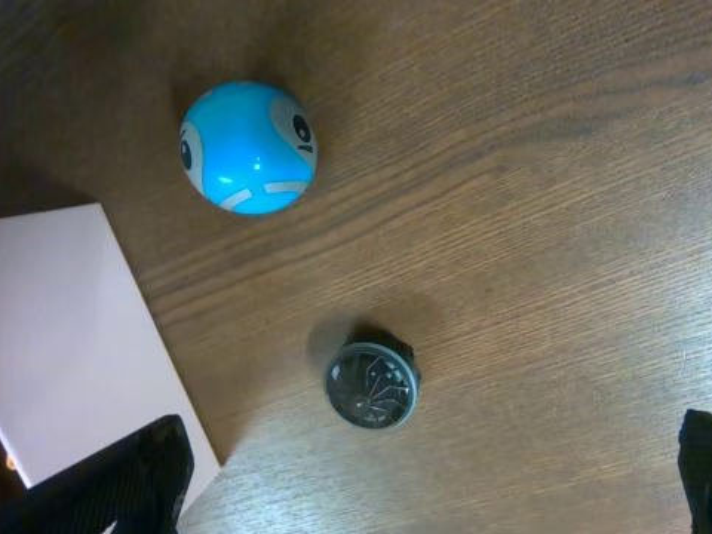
Compared with the jaws, the dark round disc is off to the left.
The distance from the camera to the dark round disc is 25.8 centimeters.
